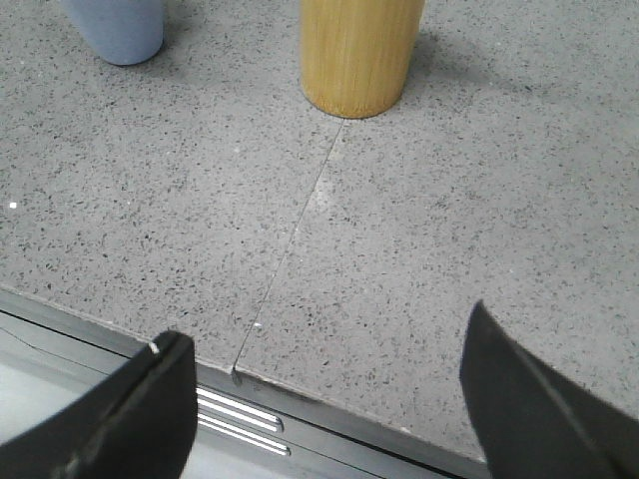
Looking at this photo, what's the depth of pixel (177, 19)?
0.417 metres

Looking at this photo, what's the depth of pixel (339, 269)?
0.301 metres

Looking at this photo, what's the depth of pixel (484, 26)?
0.421 metres

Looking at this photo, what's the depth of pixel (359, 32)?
0.298 metres

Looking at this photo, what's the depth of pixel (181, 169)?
0.337 metres

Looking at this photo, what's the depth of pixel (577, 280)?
0.300 metres

